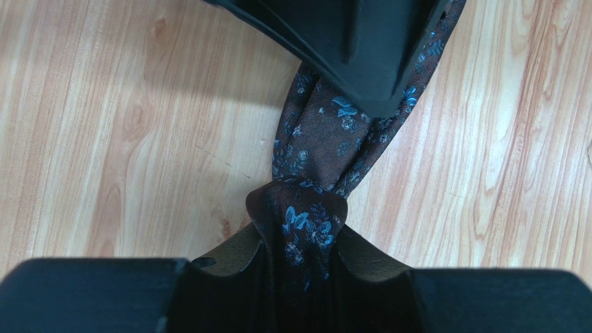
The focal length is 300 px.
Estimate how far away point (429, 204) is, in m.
0.158
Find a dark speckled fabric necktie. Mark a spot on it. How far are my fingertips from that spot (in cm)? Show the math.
Where the fingertips would meet: pixel (298, 207), depth ≈ 14.9 cm
Dark speckled fabric necktie: pixel (331, 141), depth ≈ 14.2 cm
Forward = object depth − fingertip depth = 14.2 − 14.9 = -0.7 cm
Right of the fingertips ≈ 1.6 cm
Down from the fingertips ≈ -3.2 cm
Distance = √(forward² + right² + down²) = √((-0.7)² + 1.6² + (-3.2)²) = 3.6 cm
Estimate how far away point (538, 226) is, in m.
0.162
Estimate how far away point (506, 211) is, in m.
0.161
